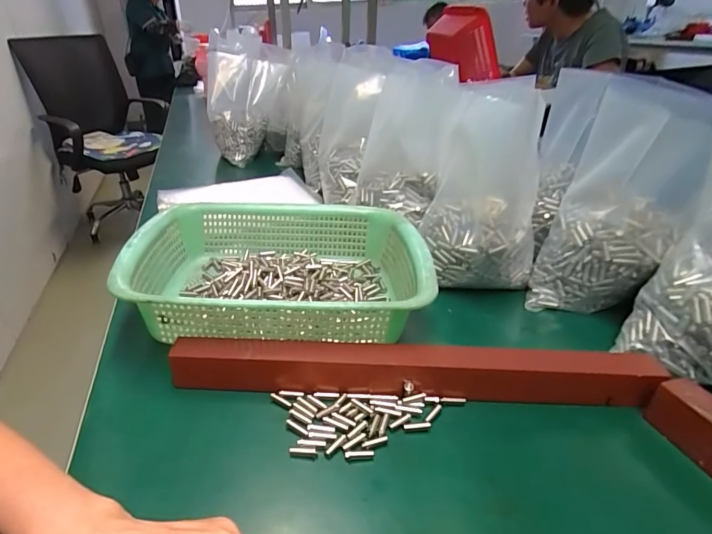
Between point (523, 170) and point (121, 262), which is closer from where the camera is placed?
point (121, 262)

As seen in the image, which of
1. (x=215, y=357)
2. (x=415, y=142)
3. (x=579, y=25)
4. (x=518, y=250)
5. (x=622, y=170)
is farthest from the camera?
(x=579, y=25)

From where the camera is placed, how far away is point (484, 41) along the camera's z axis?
1.130 metres

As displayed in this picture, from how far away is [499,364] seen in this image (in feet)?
1.158

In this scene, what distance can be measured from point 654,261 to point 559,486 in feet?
0.744

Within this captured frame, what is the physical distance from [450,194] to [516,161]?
0.329ft

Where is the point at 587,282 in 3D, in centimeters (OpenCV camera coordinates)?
(23.6, 1.6, 46.1)

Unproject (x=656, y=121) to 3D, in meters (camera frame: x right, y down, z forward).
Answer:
(0.247, -0.121, 0.377)

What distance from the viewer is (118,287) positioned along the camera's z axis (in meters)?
0.328

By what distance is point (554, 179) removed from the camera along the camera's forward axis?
21.08 inches

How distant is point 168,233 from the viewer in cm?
45.6

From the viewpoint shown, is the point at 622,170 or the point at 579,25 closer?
the point at 622,170

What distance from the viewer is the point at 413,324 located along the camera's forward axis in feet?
1.575

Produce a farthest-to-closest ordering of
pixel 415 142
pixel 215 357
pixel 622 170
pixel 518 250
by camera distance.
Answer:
pixel 415 142 → pixel 518 250 → pixel 622 170 → pixel 215 357

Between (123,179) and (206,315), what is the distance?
2125mm

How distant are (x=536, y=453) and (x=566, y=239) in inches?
8.62

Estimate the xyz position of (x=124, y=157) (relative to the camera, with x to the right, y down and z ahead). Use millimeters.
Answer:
(-1137, -538, 1940)

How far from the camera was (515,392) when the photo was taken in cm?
36.4

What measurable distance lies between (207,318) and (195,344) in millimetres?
24

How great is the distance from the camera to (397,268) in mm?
494

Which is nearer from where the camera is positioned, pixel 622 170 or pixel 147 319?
pixel 147 319

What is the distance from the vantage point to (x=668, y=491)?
14.57 inches

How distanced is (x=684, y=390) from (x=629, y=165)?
196 mm
